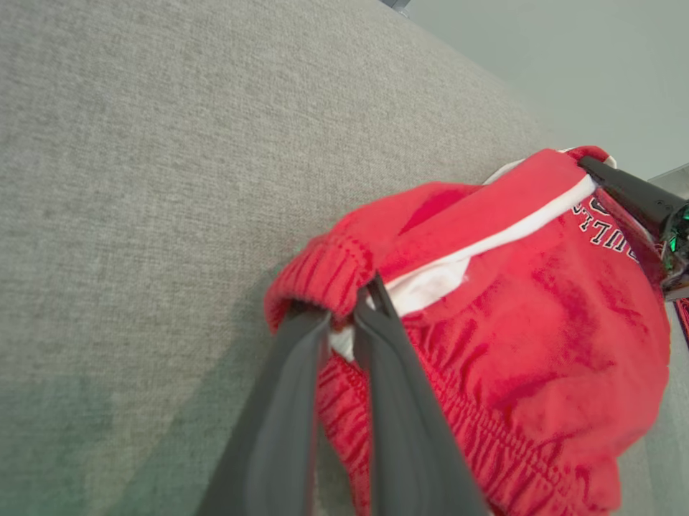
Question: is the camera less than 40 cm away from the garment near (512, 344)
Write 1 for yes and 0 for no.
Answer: 1

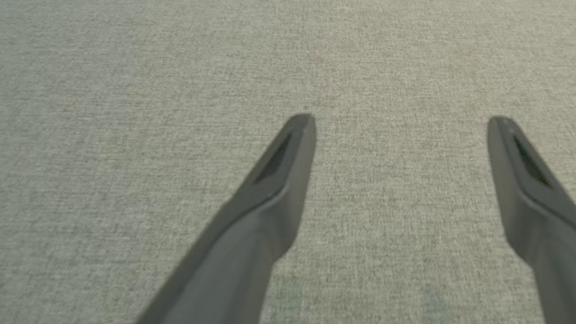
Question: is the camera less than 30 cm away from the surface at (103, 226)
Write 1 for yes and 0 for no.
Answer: 1

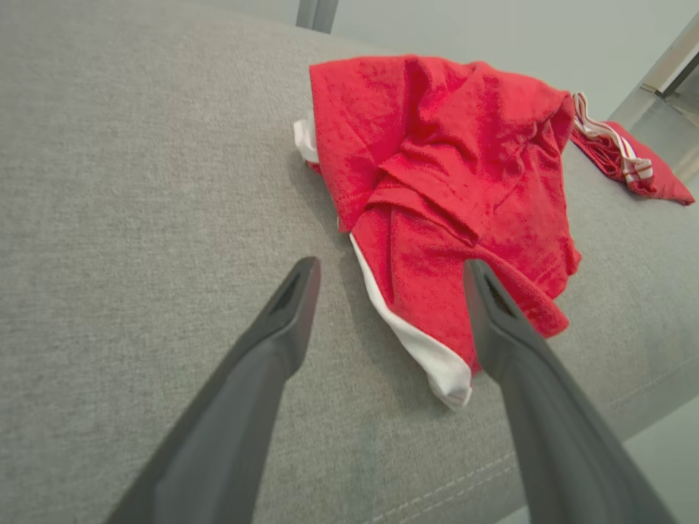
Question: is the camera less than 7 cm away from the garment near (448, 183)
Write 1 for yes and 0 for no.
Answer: 0

